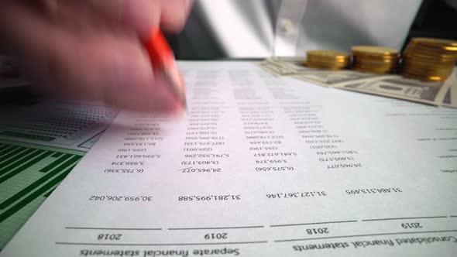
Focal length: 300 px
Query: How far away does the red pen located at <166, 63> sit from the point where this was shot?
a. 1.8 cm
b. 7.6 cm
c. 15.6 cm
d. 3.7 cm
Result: c. 15.6 cm
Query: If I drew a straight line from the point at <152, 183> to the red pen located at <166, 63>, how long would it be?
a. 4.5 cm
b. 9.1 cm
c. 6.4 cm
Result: c. 6.4 cm
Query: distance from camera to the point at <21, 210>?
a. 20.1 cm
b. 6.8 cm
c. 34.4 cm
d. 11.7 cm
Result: d. 11.7 cm
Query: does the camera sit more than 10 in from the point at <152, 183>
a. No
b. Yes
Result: a. No
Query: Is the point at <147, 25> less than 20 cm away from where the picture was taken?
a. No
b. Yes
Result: b. Yes
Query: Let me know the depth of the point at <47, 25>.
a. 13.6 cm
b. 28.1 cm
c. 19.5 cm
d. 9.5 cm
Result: a. 13.6 cm
